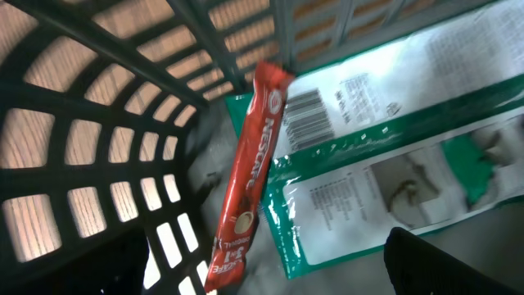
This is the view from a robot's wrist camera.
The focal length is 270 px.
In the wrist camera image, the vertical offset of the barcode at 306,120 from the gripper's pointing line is 6 millimeters up.
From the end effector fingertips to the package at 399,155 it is 132 millimeters.
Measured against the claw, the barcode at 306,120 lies right.
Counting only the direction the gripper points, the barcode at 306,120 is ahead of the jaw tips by 110 millimeters.
